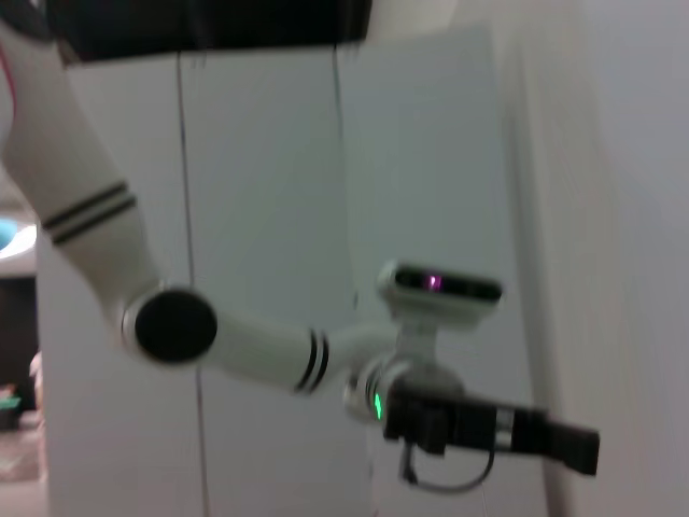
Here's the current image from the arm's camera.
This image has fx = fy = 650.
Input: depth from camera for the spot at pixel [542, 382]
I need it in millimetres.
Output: Approximately 1461 millimetres
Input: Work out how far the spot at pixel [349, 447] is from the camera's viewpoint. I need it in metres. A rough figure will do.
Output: Approximately 1.51 metres
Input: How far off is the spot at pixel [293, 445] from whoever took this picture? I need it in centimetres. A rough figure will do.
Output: Approximately 152 centimetres
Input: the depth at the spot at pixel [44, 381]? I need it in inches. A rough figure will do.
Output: Approximately 60 inches
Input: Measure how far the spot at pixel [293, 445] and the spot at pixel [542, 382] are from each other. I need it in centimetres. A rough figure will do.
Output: Approximately 58 centimetres
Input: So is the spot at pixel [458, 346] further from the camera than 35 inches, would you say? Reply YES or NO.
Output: YES
